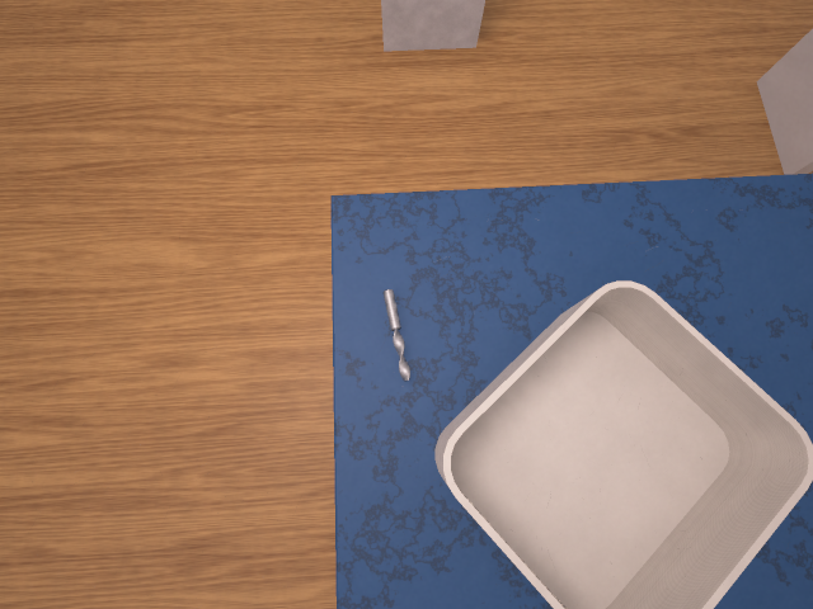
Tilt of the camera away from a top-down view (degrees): 14
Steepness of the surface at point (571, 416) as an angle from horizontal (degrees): 0
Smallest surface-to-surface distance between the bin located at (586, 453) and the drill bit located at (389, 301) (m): 0.05
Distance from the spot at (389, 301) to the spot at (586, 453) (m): 0.23
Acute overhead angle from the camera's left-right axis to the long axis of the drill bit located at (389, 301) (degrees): 78
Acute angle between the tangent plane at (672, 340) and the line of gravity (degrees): 0
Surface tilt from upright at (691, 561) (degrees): 0
